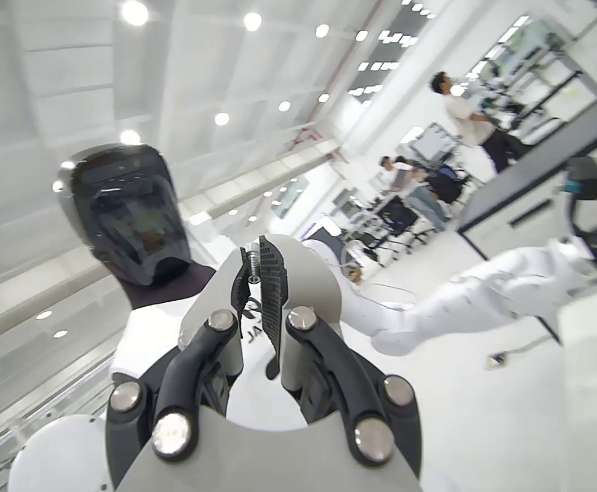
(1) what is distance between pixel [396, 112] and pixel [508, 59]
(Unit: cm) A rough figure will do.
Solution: ~161 cm
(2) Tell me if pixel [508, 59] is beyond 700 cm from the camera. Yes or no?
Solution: no
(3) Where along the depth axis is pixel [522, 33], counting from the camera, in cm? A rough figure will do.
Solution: ~367 cm
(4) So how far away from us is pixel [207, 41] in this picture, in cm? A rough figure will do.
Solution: ~302 cm
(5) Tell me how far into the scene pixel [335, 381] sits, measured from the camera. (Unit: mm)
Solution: ~71 mm
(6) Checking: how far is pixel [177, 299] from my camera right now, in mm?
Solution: ~382 mm
